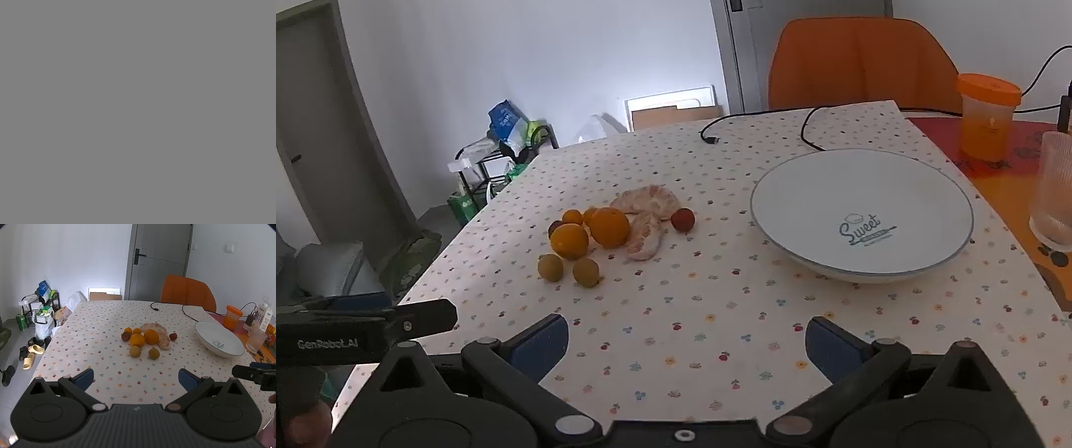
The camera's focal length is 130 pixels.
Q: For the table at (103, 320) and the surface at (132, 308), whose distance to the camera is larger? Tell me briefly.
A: The surface at (132, 308), by depth.
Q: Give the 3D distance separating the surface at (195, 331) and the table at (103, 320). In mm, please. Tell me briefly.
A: Approximately 348 millimeters.
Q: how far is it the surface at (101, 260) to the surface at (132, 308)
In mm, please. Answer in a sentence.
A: I get 1376 millimeters.
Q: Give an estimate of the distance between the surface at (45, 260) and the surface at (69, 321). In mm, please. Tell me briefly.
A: Best guess: 1756 millimeters.
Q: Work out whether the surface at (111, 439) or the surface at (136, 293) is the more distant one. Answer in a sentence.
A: The surface at (136, 293) is the farther one.
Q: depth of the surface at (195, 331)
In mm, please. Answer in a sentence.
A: It's roughly 461 millimeters from the lens.
